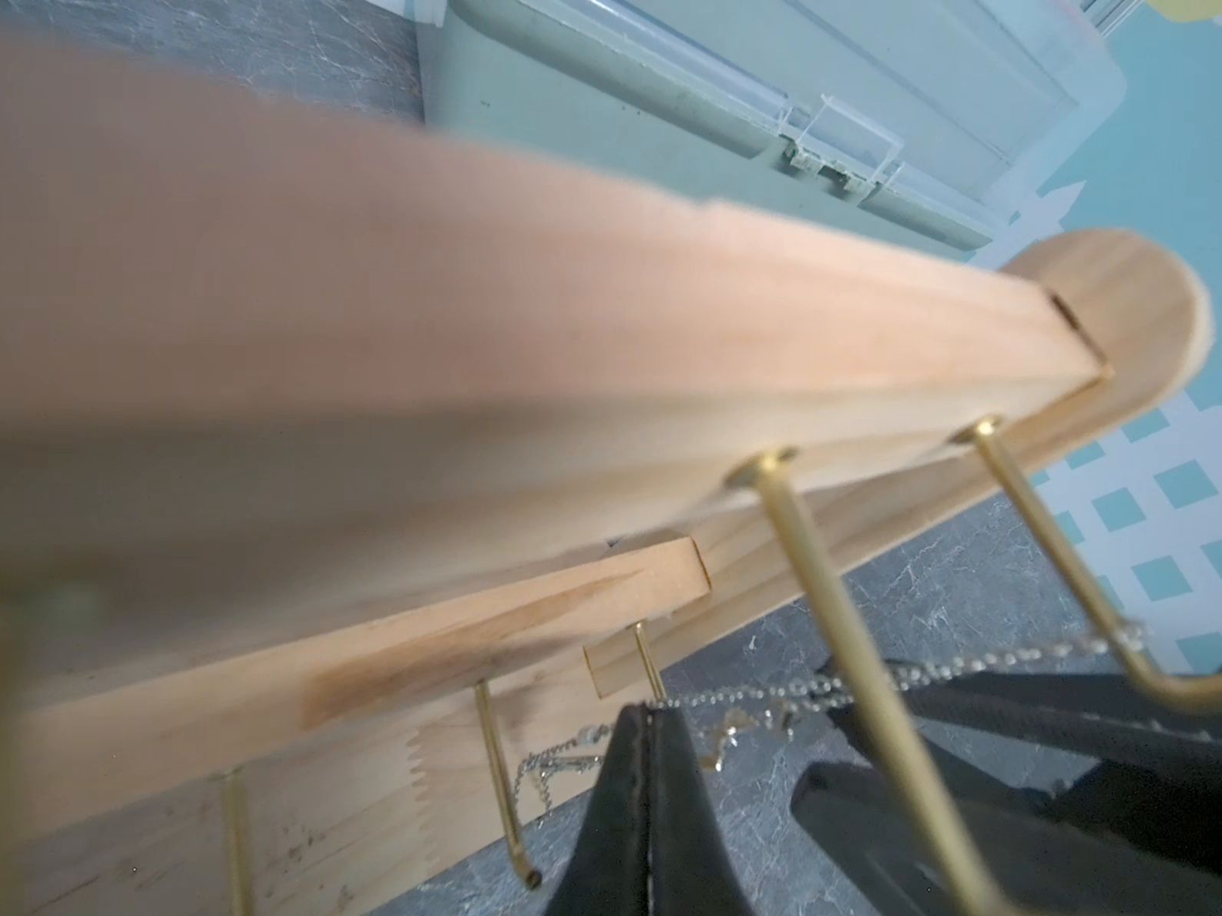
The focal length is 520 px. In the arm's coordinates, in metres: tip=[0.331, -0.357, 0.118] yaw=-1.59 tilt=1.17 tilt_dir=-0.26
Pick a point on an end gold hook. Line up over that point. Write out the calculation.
End gold hook: at (1062, 553)
Spot straight below the gripper: (501, 788)
Offset right in the picture ≈ 0.017 m
Offset up in the picture ≈ 0.010 m
Picture right, in the arm's axes = (cos(yaw), sin(yaw)) = (cos(-1.59), sin(-1.59)) = (-0.019, -1.000)
Picture up, in the arm's axes = (-sin(yaw), cos(yaw)) = (1.000, -0.019)
Move = offset right * picture right + offset up * picture up = 0.017 * (-0.019, -1.000) + 0.010 * (1.000, -0.019) = (0.010, -0.017) m
Goal = tip + move = (0.331, -0.357) + (0.010, -0.017) = (0.341, -0.374) m
Length of the move = sqrt(0.010^2 + (-0.017)^2) = 0.01972 m
Lined up before the move (within 0.02 m)? 0.01972 < 0.02, so yes
